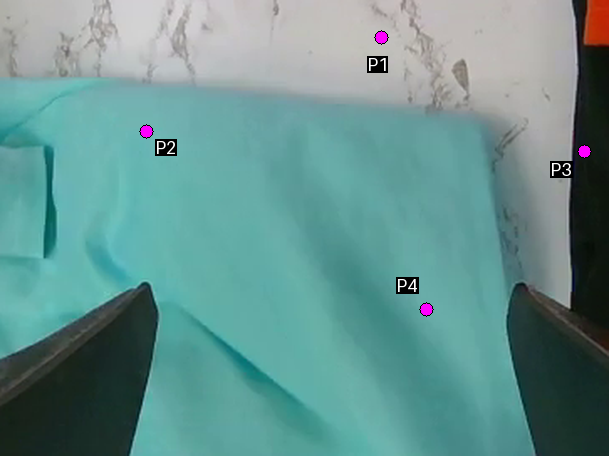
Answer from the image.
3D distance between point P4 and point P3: 3.7 inches.
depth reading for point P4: 10.8 inches.
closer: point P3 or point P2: Point P3.
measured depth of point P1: 12.6 inches.
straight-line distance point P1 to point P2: 5.4 inches.
